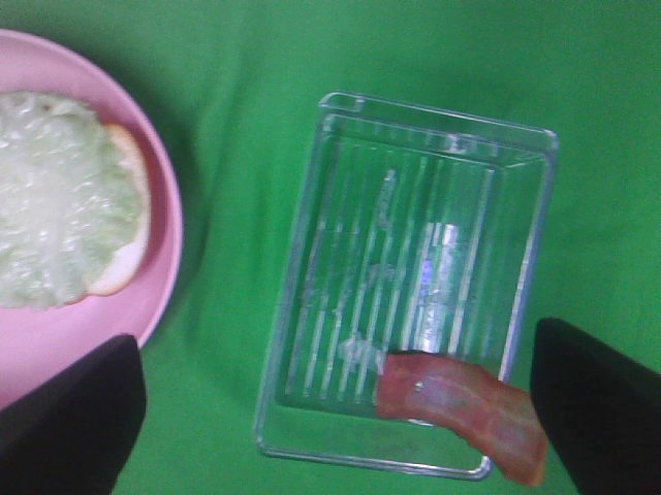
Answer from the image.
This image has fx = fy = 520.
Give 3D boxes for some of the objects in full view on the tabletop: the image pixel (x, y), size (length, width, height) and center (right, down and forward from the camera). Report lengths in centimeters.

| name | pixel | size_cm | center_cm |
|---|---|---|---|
| clear plastic container | [418, 227] | [21.6, 15.1, 4.5] | [4.9, 3.1, 30.4] |

